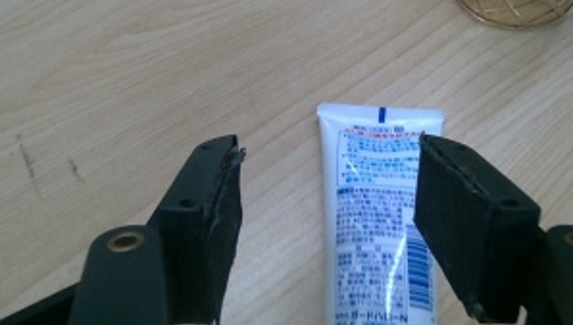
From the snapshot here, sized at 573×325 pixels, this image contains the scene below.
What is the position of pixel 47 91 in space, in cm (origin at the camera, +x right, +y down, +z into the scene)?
(-13.8, -4.1, 23.8)

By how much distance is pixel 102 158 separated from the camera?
0.721 feet

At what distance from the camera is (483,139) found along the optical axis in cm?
20.7

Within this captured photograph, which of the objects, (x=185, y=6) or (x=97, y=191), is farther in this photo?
(x=185, y=6)

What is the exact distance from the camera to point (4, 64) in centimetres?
24.8

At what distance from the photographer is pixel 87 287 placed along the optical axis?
60 mm

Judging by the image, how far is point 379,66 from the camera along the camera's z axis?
0.227m

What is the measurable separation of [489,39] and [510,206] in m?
0.189

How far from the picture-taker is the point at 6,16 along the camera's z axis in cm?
26.2

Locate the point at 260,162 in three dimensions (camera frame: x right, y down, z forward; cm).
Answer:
(-1.3, 0.0, 21.2)

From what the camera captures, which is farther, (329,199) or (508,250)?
(329,199)

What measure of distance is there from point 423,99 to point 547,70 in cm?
6.8

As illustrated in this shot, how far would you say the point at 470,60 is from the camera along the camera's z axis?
223 millimetres

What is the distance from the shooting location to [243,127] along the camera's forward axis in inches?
8.65

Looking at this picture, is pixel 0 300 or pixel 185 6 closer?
pixel 0 300

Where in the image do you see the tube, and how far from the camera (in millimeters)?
(379, 241), 164 millimeters

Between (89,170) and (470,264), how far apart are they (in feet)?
0.644

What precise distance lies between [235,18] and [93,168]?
117 millimetres
